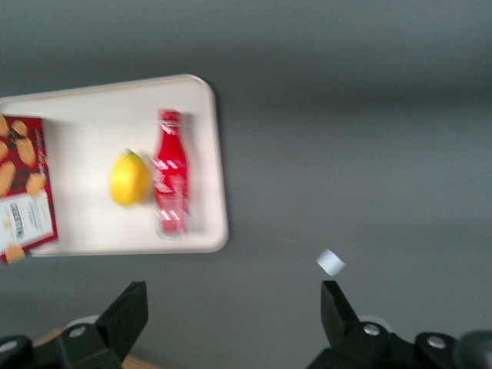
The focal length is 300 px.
Operator: open gripper how much for the bottle (mm)? Digits only.
Robot: 48
Operator: What distance separates the tray from the camera (mm)? Digits only.
Robot: 468
Operator: Looking at this picture, how long is the bottle (mm)? Digits only.
Robot: 190
